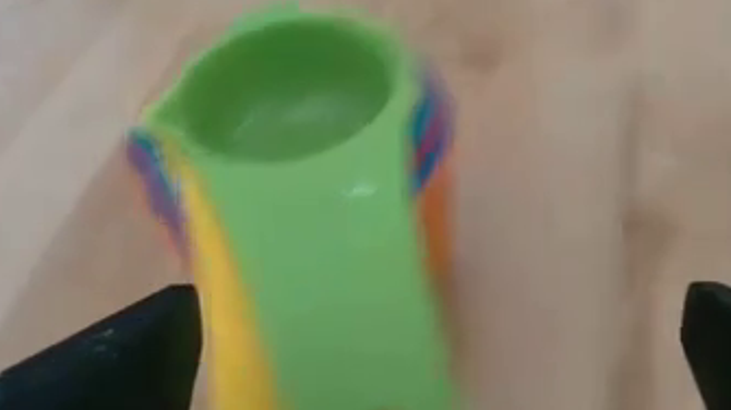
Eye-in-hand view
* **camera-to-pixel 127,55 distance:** 32.2 cm
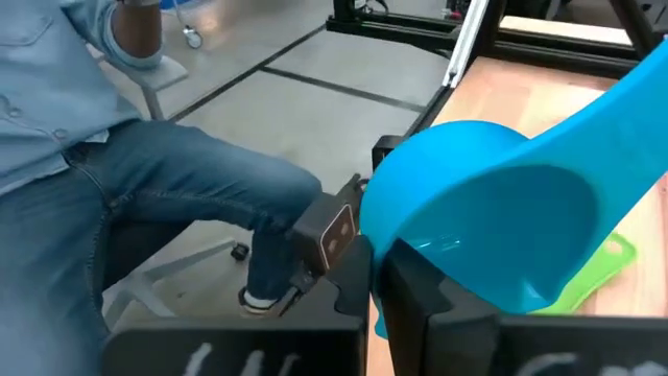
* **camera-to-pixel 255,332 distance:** 3.5 cm
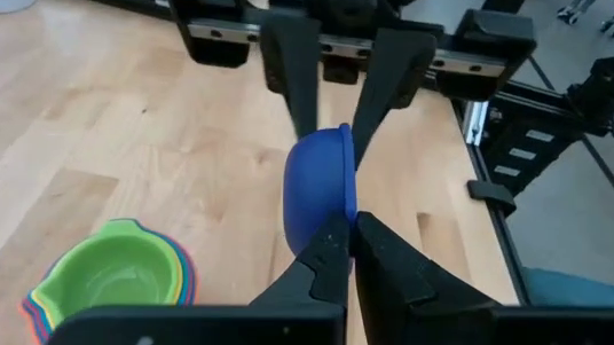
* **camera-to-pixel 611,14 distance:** 434.7 cm
